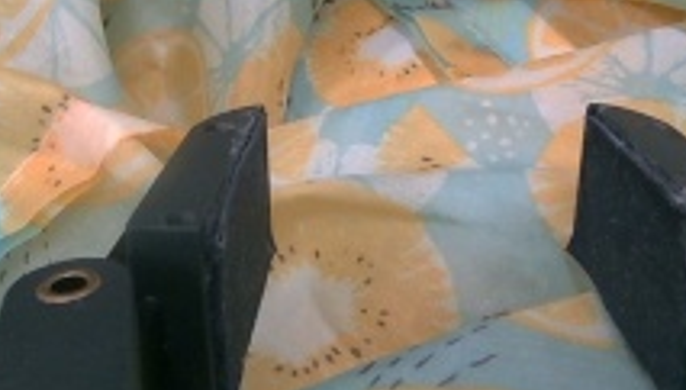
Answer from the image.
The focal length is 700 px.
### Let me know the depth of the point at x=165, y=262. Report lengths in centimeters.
Estimated at 7.3 centimeters.

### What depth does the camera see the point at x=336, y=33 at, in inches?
The camera is 7.6 inches from the point at x=336, y=33.

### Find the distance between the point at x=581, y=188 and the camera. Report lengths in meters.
Depth: 0.107 meters.

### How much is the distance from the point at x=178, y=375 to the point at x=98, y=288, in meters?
Estimated: 0.014 meters.

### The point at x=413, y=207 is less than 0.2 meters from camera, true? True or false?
true

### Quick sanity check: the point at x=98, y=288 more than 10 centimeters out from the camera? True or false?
false

